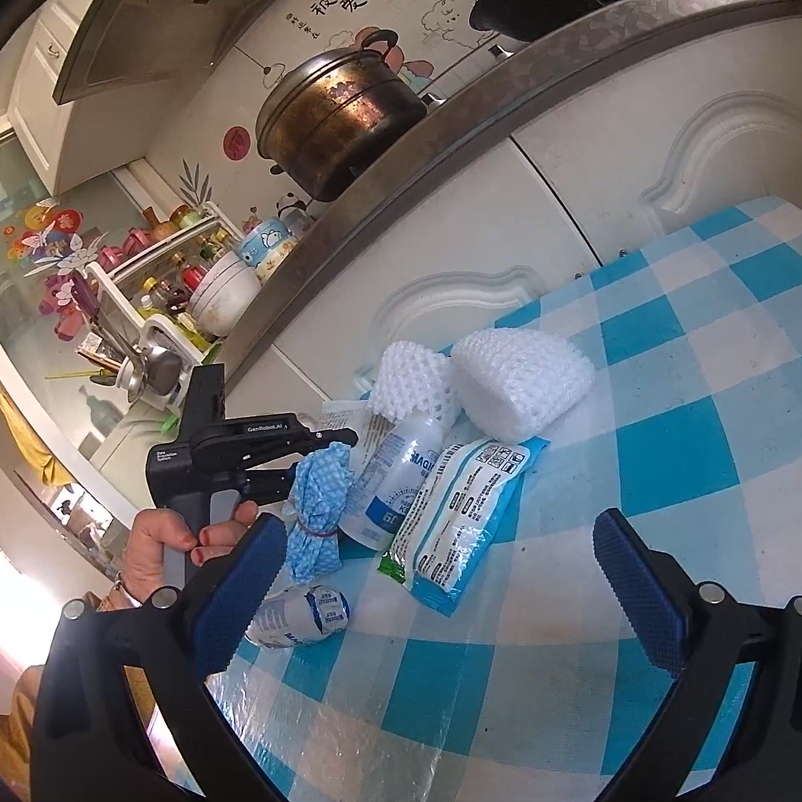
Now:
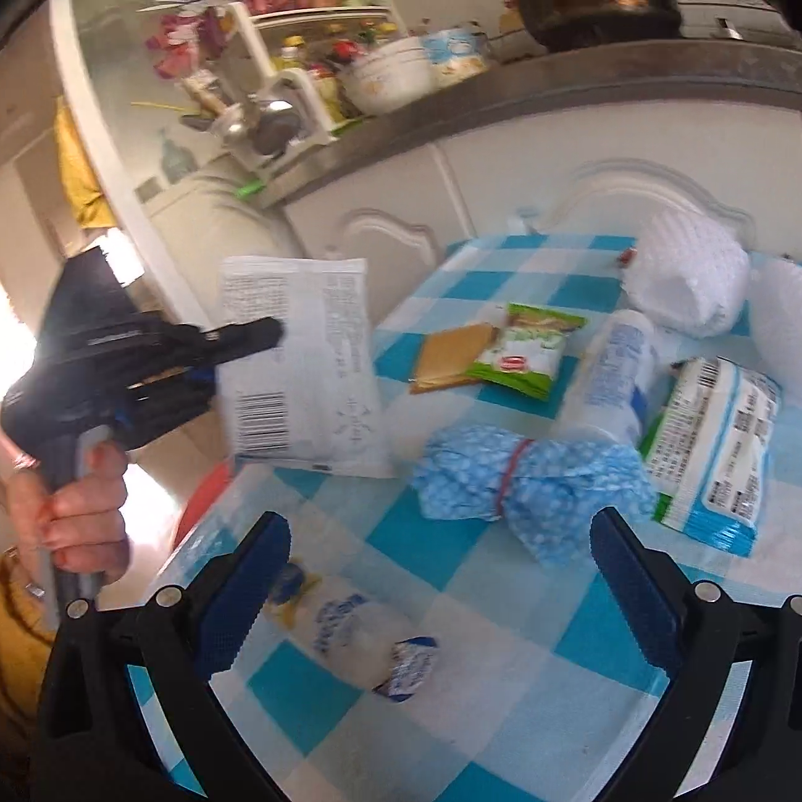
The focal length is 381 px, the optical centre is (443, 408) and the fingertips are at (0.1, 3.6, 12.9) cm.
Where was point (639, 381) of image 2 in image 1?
[380, 492]
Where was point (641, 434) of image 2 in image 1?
[387, 535]
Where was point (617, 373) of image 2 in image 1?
[364, 488]
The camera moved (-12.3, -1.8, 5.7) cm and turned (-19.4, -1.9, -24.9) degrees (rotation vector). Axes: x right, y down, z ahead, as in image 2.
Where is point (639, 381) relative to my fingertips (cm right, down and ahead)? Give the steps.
Match in image 1: (380, 492)
Lens distortion: too large to triangulate
Depth ≈ 16.0 cm
Right of the camera ≈ 9.1 cm
Down from the camera ≈ -1.3 cm
From the fingertips = (right, down, depth) − fingertips = (9.1, -1.3, 16.0) − (0.1, 3.6, 12.9) = (9.0, -4.9, 3.1) cm
Between the fingers? no
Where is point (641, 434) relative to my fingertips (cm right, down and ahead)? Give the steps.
Match in image 1: (387, 535)
Lens distortion: too large to triangulate
Depth ≈ 15.9 cm
Right of the camera ≈ 9.1 cm
Down from the camera ≈ 1.2 cm
From the fingertips = (right, down, depth) − fingertips = (9.1, 1.2, 15.9) − (0.1, 3.6, 12.9) = (9.0, -2.4, 3.0) cm
Between the fingers? no
